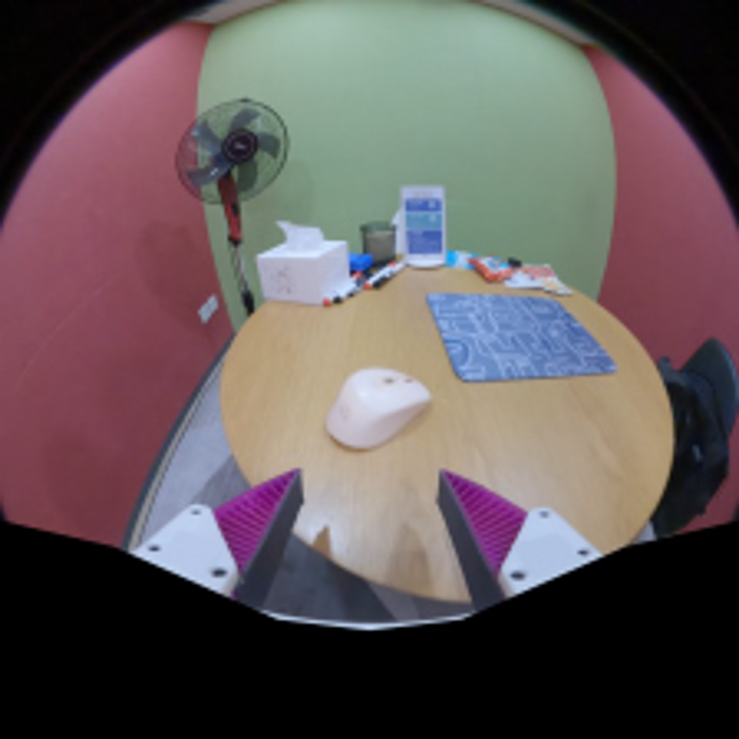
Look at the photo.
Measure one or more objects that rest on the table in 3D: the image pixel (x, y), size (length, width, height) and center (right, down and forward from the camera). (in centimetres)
1. white computer mouse: [371, 407]; [10.0, 5.8, 4.2]; [0.7, 3.8, 28.3] cm

